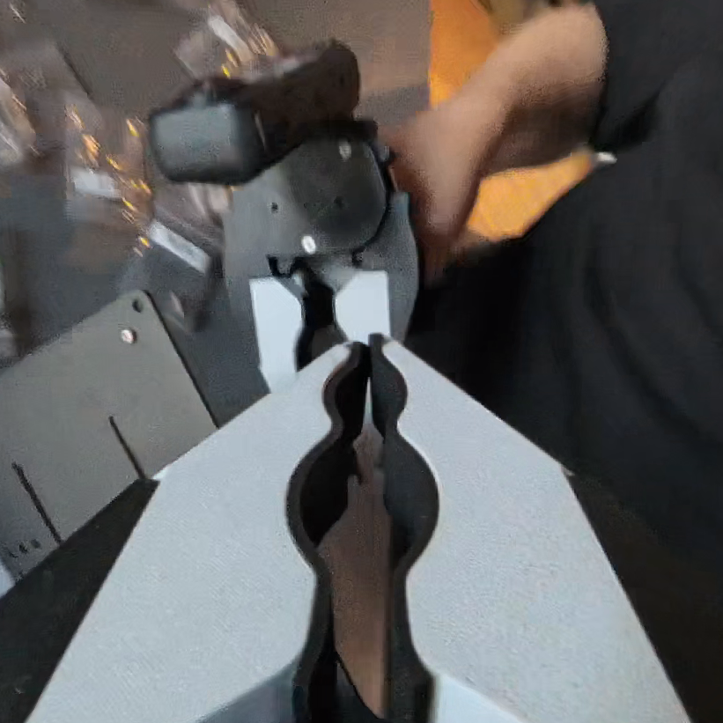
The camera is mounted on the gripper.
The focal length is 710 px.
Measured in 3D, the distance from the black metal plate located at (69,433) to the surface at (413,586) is 20.3 centimetres.
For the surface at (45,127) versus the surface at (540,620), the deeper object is the surface at (45,127).
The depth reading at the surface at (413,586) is 7.8 centimetres.
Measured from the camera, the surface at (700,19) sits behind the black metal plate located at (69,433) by 17.0 centimetres.
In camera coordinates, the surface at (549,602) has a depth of 7.5 centimetres.
